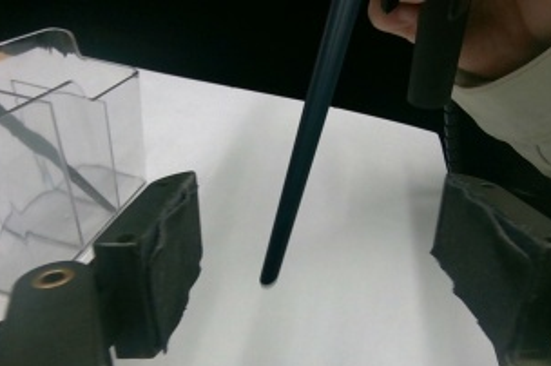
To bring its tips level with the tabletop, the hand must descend 123 millimetres.
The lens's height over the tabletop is 185 millimetres.
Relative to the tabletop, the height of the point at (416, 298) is 0 millimetres.
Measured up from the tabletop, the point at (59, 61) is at 85 millimetres.
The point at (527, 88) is 122 millimetres above the tabletop.
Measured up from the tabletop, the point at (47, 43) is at 97 millimetres.
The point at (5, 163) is 84 millimetres above the tabletop.
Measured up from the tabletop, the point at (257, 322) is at 0 millimetres.
